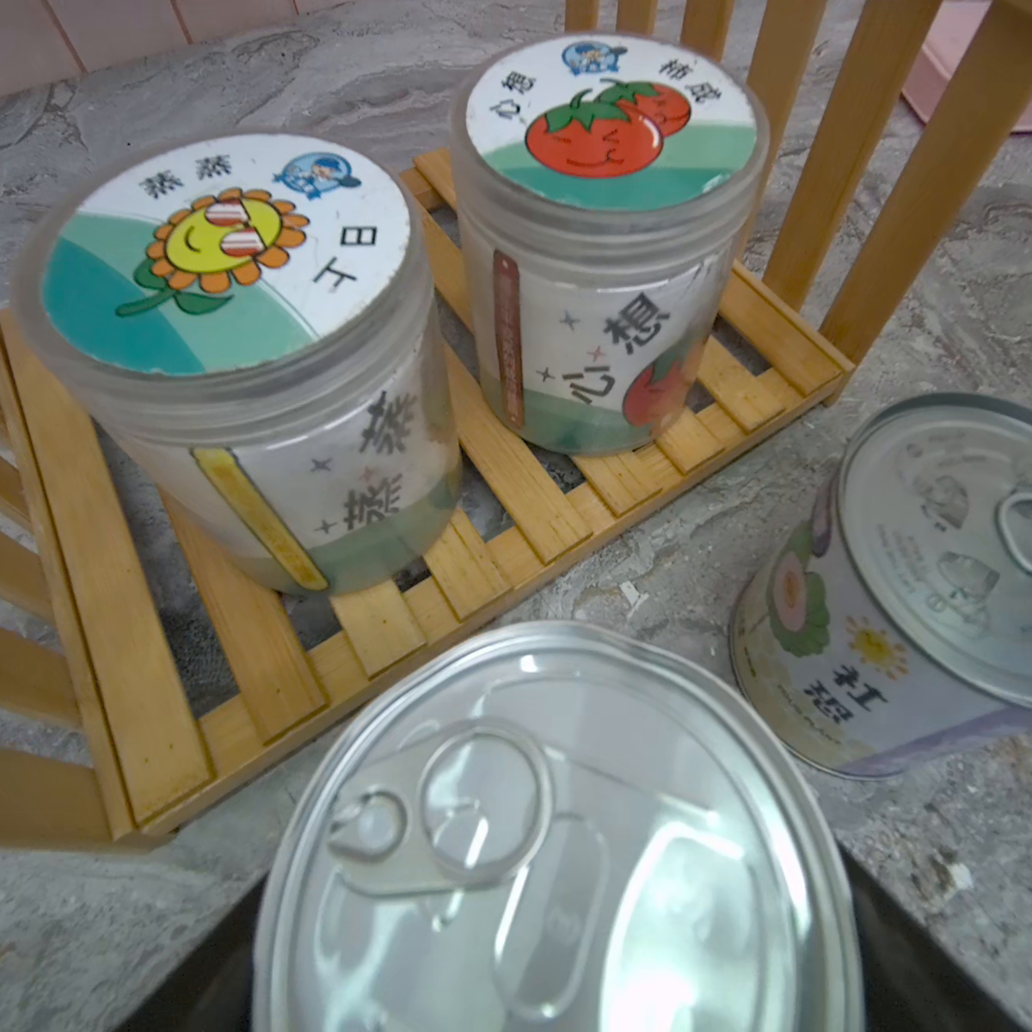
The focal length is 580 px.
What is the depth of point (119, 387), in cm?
10.5
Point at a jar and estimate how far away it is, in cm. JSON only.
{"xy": [611, 138], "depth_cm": 13.9}
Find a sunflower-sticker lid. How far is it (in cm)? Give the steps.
Location: (238, 245)
Edges: (41, 291), (408, 217)
Size in the image = sqrt((408 - 41)^2 + (291 - 217)^2) = 374 px
Real size: about 7.3 cm
Distance from the camera = focal length * real size / size in the image = 580 * 7.3 / 374 = 11.3 cm
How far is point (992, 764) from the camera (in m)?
0.182
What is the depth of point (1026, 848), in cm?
17.1
